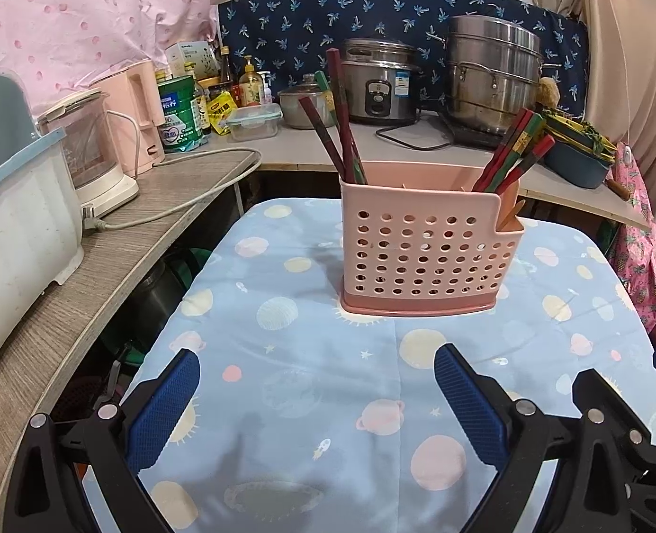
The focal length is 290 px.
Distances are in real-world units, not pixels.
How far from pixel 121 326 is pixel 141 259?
10.39 inches

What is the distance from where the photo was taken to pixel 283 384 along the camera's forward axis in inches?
9.79

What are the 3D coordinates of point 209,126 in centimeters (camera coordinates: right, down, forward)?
(-37.3, -44.6, 79.2)

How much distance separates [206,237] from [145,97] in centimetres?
36.5

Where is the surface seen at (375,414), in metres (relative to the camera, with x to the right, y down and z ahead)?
(0.041, 0.126, 0.223)

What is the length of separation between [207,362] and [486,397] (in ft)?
0.86

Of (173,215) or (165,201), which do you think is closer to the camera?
(173,215)

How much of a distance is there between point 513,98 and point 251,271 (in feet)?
2.40

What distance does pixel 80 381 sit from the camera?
39.6cm

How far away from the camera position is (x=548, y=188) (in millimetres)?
498

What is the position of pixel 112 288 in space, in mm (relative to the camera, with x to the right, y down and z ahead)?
(-237, 25, 256)

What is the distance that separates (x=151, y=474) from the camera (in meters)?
0.17

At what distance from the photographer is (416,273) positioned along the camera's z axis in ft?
0.89

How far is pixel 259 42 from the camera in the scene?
866 millimetres

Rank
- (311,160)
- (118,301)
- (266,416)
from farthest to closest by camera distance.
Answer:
(311,160)
(118,301)
(266,416)

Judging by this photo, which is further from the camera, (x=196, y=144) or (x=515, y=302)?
(x=196, y=144)

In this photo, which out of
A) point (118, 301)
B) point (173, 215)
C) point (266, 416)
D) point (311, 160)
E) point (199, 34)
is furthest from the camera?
point (199, 34)

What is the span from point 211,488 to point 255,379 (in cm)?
11.3

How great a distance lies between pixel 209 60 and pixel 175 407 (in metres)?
1.20

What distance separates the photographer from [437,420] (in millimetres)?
213

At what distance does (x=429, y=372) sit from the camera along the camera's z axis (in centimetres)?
25.0

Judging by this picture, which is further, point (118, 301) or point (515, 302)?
point (515, 302)

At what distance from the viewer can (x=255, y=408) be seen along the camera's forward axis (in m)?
0.23
